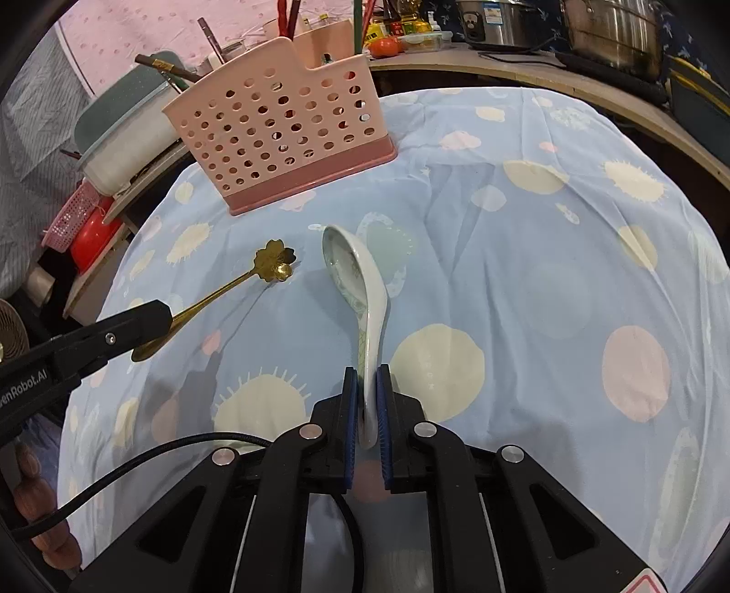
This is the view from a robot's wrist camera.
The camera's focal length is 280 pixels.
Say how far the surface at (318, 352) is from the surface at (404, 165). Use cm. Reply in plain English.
Straight-line distance, the surface at (318, 352) to the surface at (404, 165): 17.2 centimeters.
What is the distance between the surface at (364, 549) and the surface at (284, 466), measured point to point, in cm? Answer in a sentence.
The surface at (364, 549) and the surface at (284, 466) are 6.5 centimeters apart.
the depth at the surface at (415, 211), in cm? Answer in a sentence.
Seen from the camera, the surface at (415, 211) lies at a depth of 18.3 centimeters.
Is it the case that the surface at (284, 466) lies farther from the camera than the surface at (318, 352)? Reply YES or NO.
NO.
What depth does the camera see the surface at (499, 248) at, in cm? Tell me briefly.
The scene depth at the surface at (499, 248) is 14.4 centimeters.
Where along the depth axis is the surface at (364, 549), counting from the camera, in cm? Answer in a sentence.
The z-distance from the camera to the surface at (364, 549) is 8.4 centimeters.
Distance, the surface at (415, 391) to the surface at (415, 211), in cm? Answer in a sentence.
The straight-line distance between the surface at (415, 391) and the surface at (415, 211) is 12.0 centimeters.
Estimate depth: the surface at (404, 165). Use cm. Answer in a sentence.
From the viewpoint of this photo, the surface at (404, 165) is 21.9 centimeters away.
